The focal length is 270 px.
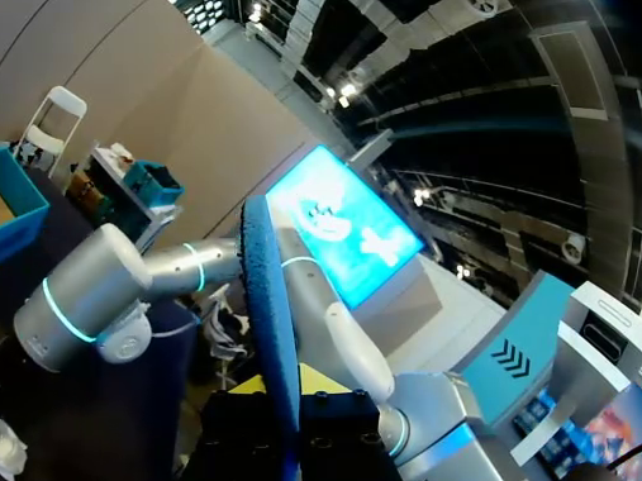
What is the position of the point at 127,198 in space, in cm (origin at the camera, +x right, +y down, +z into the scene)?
(-127.5, -31.4, 143.3)

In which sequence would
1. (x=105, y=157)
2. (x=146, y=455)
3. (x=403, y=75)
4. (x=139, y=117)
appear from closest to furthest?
1. (x=146, y=455)
2. (x=105, y=157)
3. (x=139, y=117)
4. (x=403, y=75)

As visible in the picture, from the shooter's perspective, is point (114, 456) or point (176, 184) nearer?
point (114, 456)

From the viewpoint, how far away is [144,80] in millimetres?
1772

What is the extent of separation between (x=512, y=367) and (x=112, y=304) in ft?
7.472

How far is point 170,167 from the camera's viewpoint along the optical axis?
2.049 meters

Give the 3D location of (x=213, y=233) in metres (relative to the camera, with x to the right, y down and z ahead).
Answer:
(-0.919, -0.070, 2.171)

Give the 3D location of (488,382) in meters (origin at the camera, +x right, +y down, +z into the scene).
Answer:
(1.341, 1.055, 1.570)

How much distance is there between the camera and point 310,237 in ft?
6.112

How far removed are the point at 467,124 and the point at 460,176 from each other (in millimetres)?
1943

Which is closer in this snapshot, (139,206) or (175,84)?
(139,206)

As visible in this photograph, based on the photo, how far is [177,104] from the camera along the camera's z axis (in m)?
1.972

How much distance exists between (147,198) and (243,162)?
3.082 ft

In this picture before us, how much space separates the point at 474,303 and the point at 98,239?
3192mm

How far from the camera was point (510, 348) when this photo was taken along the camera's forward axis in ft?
5.176

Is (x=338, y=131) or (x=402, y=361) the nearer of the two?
(x=402, y=361)

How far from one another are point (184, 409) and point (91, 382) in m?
1.217

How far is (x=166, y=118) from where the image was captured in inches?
77.90

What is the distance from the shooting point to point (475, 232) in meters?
7.344

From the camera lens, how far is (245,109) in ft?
6.754

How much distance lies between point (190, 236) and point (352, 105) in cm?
699.5

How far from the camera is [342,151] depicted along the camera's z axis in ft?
26.694

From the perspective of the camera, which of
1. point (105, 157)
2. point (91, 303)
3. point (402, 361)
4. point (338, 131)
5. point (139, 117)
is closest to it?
point (91, 303)
